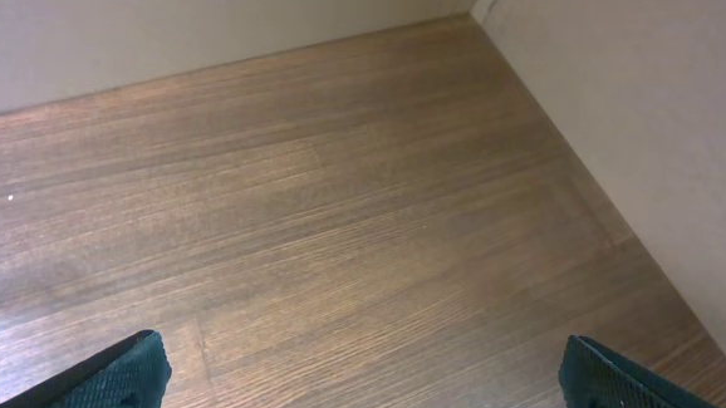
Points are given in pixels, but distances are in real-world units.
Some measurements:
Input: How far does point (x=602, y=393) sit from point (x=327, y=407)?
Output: Around 31.8 cm.
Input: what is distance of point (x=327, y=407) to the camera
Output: Around 35.3 cm.
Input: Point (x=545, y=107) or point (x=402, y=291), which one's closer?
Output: Point (x=402, y=291).
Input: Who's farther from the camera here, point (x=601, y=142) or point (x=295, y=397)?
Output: Point (x=601, y=142).
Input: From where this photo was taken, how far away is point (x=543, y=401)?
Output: Around 38.3 cm.
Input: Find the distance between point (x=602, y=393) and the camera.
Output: Around 7.9 cm.
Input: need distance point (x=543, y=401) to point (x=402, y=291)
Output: Around 16.6 cm.
